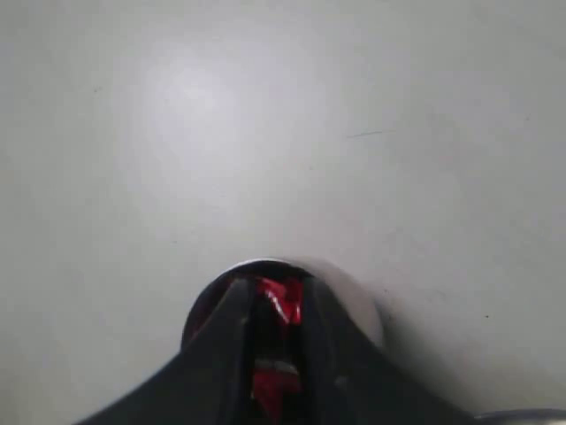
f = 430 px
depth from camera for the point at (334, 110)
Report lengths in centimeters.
24.7
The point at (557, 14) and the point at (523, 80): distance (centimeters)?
3.8
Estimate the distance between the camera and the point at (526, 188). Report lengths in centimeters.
20.8
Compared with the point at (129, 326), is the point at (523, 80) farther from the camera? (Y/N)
N.
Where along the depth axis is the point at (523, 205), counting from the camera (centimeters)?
20.7
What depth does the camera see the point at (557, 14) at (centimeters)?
22.1
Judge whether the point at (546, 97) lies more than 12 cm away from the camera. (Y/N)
Y.
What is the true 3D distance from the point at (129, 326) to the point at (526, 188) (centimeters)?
22.6
